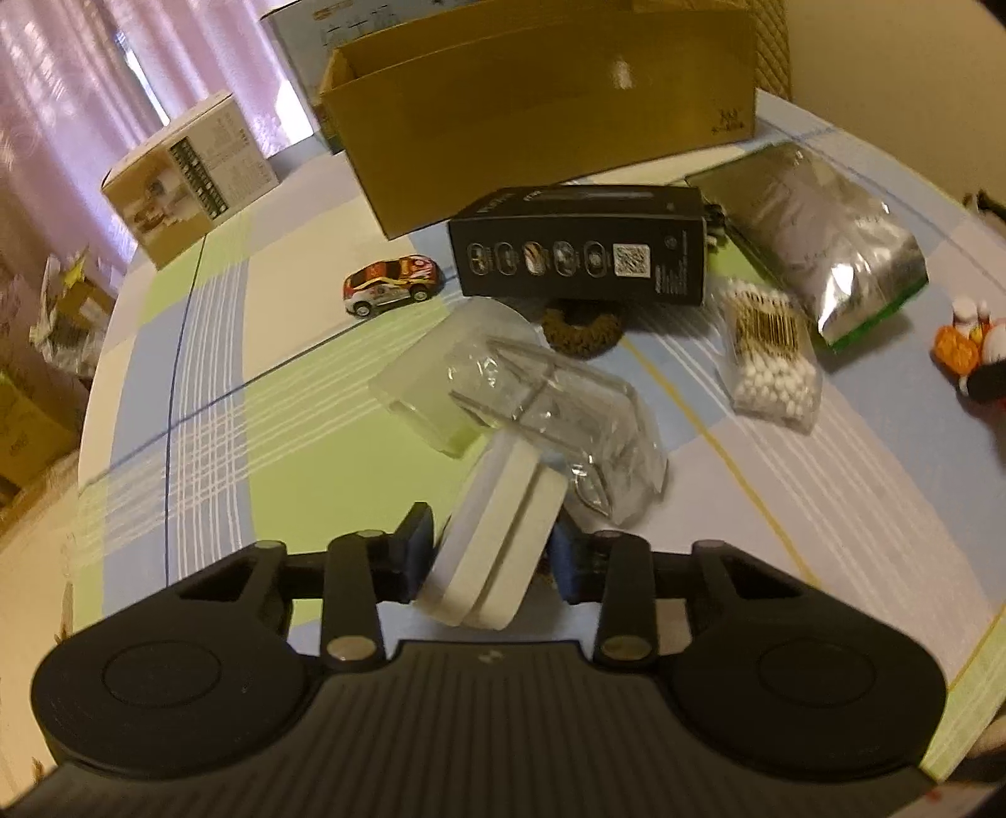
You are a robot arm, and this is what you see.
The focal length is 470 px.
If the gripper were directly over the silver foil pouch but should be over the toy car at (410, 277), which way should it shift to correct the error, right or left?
left
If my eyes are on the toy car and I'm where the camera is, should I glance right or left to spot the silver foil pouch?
right
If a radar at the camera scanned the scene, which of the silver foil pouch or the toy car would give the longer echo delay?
the toy car
